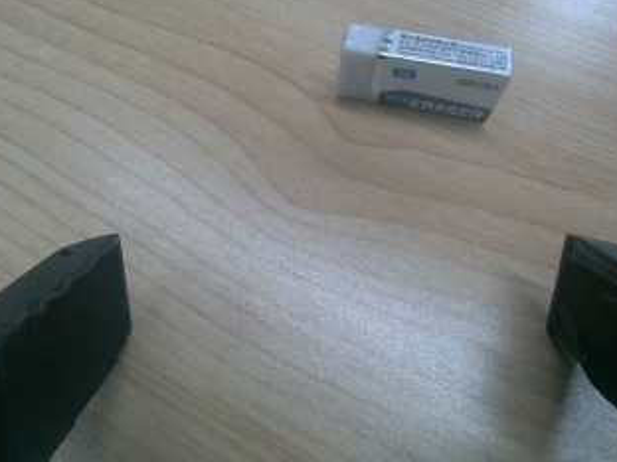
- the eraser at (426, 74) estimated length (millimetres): 42
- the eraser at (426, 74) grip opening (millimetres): 19
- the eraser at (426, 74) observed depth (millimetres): 110
